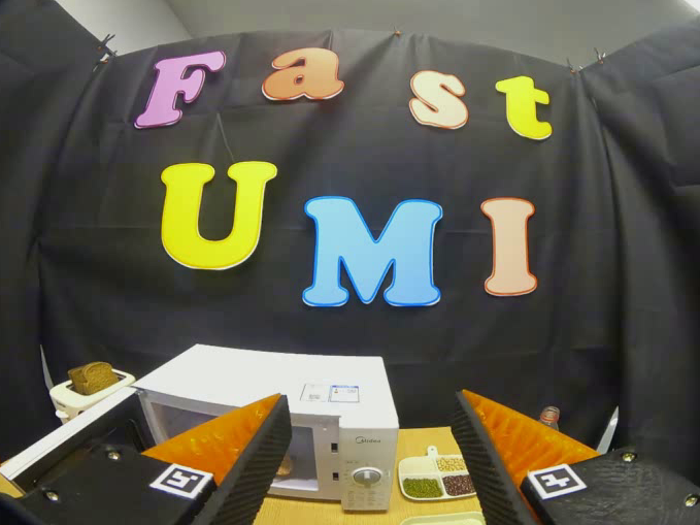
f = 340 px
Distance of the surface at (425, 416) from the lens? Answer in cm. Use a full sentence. The surface at (425, 416) appears at a camera distance of 78.1 centimeters.
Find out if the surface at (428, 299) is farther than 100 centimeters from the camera no
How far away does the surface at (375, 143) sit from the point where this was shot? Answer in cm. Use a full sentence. Looking through the camera, the surface at (375, 143) is about 80.4 centimeters away.
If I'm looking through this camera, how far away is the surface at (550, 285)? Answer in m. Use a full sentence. The z-distance from the camera to the surface at (550, 285) is 0.804 meters.
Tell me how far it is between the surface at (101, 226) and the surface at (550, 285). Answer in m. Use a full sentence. The direct distance between the surface at (101, 226) and the surface at (550, 285) works out to 1.288 meters.
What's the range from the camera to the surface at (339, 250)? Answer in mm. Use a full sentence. From where the picture was taken, the surface at (339, 250) is about 793 millimeters away.
